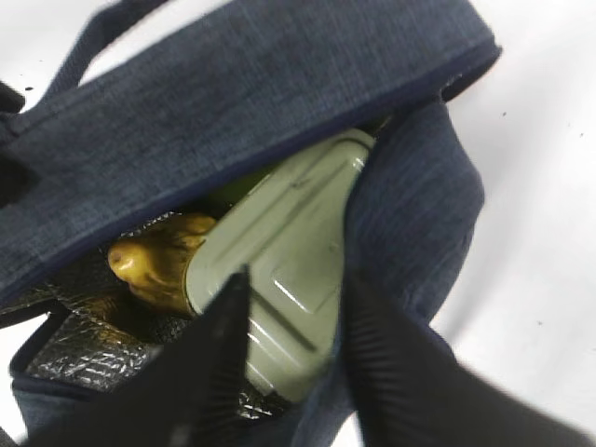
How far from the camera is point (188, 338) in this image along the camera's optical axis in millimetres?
85

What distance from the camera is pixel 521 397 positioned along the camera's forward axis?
0.286 m

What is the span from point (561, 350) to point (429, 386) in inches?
10.45

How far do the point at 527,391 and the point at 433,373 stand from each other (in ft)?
0.848

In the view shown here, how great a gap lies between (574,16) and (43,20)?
1.340ft

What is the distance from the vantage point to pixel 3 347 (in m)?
0.345

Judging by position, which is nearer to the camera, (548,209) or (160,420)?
(160,420)

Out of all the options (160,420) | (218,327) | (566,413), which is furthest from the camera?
(566,413)

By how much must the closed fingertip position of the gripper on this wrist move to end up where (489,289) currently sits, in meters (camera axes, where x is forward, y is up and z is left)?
(0.177, -0.028, -0.124)

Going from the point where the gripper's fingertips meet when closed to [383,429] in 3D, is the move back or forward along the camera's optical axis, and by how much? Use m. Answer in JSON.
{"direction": "back", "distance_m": 0.042}

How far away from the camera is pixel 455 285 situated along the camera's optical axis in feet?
0.991

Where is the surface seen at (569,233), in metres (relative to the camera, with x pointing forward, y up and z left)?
(0.295, -0.017, -0.172)

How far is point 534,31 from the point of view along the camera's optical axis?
1.038ft

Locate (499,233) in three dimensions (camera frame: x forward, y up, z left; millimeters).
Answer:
(302, -18, -131)

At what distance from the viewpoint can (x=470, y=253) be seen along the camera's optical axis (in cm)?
30.3

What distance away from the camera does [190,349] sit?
0.081 meters

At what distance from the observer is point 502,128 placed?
0.311 meters

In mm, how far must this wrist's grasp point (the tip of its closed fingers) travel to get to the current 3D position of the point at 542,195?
243

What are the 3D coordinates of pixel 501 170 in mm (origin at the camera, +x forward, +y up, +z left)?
(307, 24, -135)

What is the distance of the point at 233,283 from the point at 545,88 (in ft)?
0.943

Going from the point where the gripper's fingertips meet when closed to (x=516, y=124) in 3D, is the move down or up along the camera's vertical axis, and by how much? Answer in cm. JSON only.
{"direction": "up", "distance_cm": 8.1}

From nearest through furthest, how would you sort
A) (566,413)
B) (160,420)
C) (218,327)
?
1. (160,420)
2. (218,327)
3. (566,413)

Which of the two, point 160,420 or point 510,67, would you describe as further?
point 510,67

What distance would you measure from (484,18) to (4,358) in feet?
1.409

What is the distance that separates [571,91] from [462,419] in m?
0.311

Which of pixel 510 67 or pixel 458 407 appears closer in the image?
pixel 458 407

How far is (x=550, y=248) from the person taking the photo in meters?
0.295
